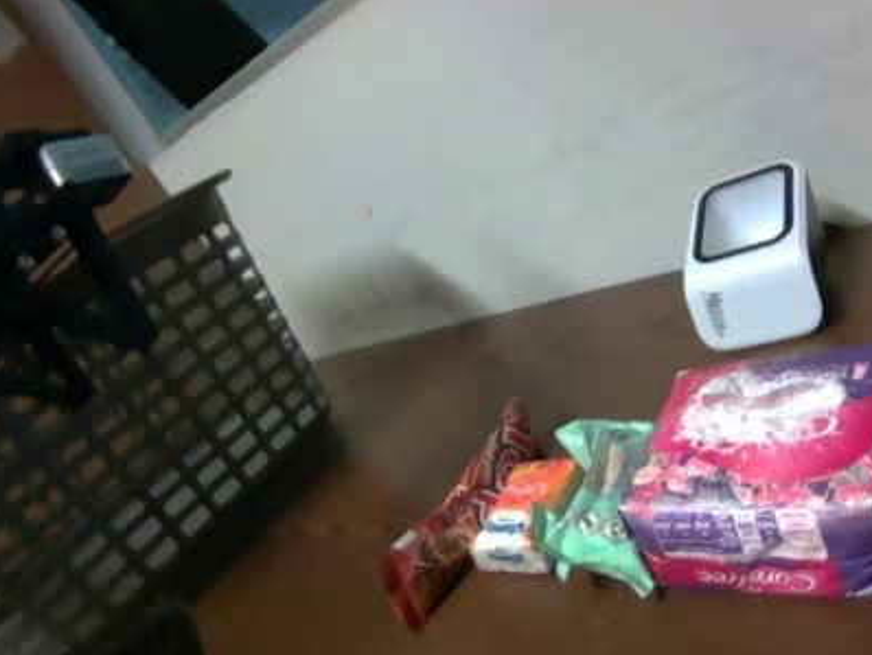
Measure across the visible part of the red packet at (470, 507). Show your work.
Actual size ≈ 14.5 cm
Opposite edges: (393, 602), (529, 436)
Size in pixels = sqrt((529 - 393)^2 + (602 - 436)^2) = 215 px
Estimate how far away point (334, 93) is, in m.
0.76
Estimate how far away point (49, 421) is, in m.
0.51
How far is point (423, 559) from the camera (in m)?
0.42
